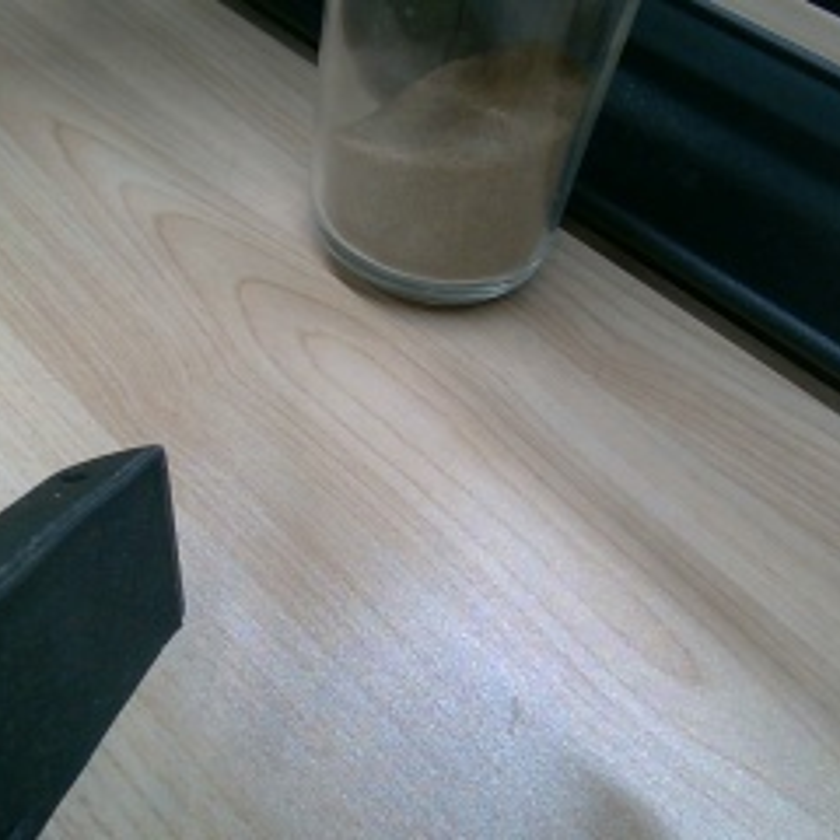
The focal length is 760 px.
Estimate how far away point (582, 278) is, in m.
0.206
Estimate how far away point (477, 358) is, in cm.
17.3
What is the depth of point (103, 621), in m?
0.075
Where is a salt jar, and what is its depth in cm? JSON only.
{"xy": [463, 78], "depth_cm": 14.0}
